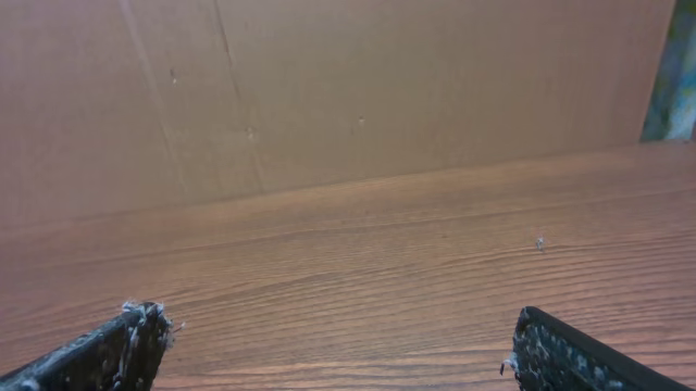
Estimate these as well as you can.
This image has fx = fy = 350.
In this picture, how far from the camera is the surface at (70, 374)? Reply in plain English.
2.4 inches or so.

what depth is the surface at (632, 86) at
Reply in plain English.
Approximately 22.4 inches.

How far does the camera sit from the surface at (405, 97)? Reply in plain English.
Roughly 22.9 inches from the viewpoint.

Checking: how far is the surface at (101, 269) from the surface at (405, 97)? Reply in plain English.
Somewhere around 20.7 inches.

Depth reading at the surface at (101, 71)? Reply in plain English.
Maybe 22.5 inches.

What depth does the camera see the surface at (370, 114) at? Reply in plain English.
The depth is 23.4 inches.

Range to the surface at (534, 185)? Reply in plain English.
Roughly 20.9 inches from the viewpoint.

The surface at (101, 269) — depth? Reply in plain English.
The depth is 19.5 inches.

